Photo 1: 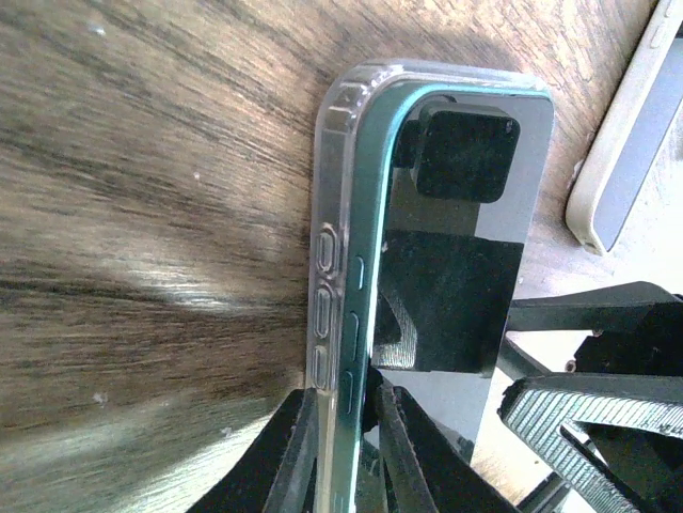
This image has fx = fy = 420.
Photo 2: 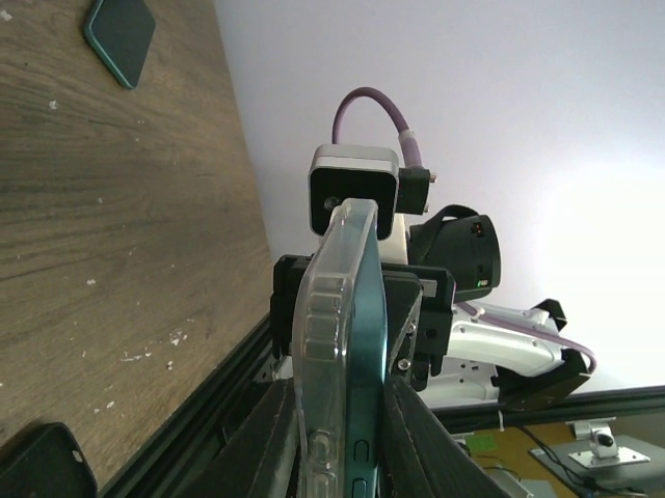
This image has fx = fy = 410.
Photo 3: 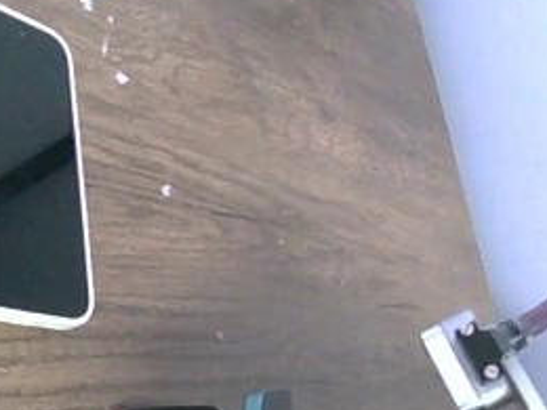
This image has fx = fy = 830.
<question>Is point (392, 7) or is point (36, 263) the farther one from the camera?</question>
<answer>Point (392, 7)</answer>
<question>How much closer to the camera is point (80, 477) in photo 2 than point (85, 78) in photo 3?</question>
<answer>5.6 inches</answer>
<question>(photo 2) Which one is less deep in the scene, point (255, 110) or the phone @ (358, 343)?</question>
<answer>The phone @ (358, 343)</answer>
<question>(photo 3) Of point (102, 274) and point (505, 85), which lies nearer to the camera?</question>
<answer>Point (102, 274)</answer>
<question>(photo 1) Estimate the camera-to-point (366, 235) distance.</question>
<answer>3.1 inches</answer>
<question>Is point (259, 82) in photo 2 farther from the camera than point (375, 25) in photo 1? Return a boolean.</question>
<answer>True</answer>
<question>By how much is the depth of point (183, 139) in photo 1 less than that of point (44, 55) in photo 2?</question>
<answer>10.8 inches</answer>
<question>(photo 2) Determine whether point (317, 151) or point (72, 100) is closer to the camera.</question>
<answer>Point (317, 151)</answer>
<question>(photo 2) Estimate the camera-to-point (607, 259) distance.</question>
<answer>30.8 inches</answer>
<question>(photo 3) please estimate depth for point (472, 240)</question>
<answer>32.6 inches</answer>
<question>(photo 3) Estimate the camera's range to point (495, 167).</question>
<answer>35.3 inches</answer>
